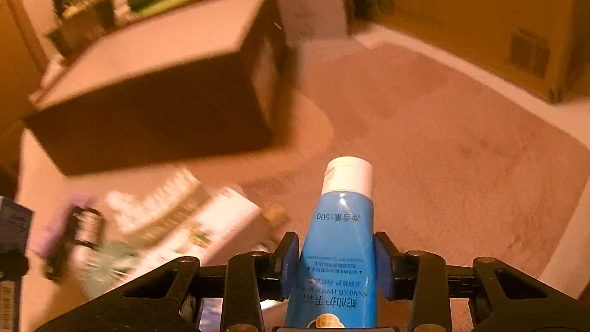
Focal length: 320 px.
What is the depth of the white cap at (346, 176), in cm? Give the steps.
Physical size ≈ 2.4 cm
Opposite edges: (325, 174), (372, 179)
Size in the image = sqrt((372 - 325)^2 + (179 - 174)^2) = 47 px
Depth = focal length * physical size / size in the image = 320 * 2.4 / 47 = 16.3 cm
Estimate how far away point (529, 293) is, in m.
0.069
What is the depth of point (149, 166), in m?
0.343
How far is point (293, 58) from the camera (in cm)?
47.2
